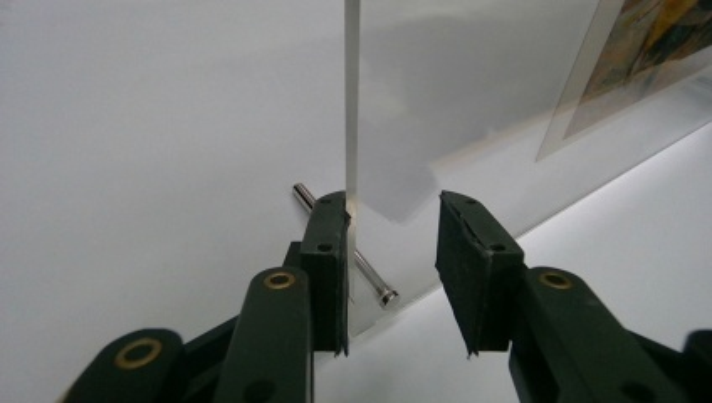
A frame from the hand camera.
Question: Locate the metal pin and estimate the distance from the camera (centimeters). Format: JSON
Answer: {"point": [370, 272], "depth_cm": 9.0}

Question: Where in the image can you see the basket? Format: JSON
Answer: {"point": null}

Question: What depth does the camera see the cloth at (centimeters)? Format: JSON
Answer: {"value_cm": null}

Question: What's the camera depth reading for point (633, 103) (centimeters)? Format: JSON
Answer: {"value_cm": 14.9}

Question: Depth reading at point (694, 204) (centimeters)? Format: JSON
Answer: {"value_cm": 19.7}

